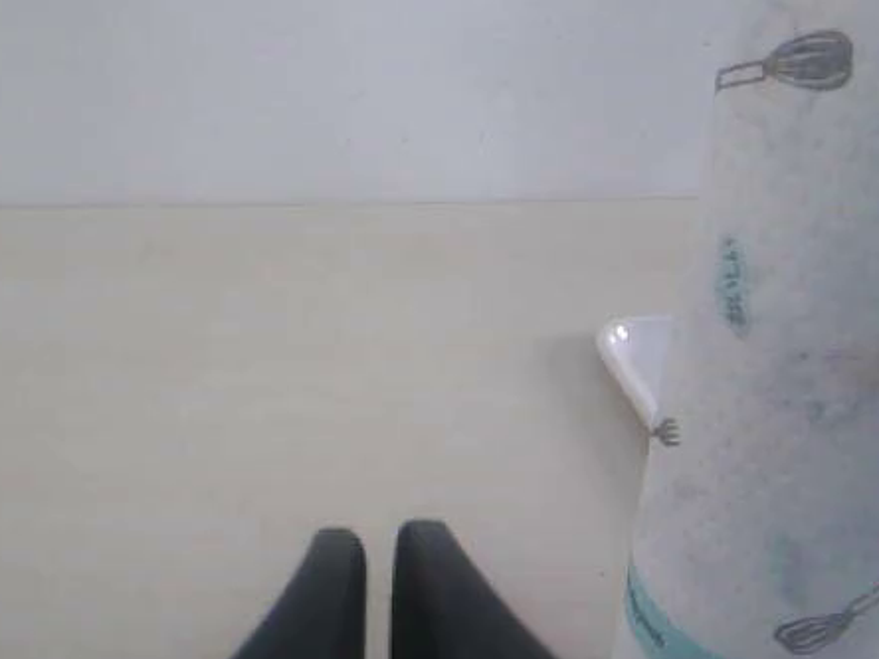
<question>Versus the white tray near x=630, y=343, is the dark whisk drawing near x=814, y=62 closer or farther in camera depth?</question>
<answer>closer</answer>
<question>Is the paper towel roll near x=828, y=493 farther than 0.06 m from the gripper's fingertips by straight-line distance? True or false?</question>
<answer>true</answer>
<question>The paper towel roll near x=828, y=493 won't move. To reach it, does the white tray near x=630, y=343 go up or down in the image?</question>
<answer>down</answer>
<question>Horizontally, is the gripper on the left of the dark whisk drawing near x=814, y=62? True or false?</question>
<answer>true</answer>
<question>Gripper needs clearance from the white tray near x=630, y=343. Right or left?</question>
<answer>left</answer>
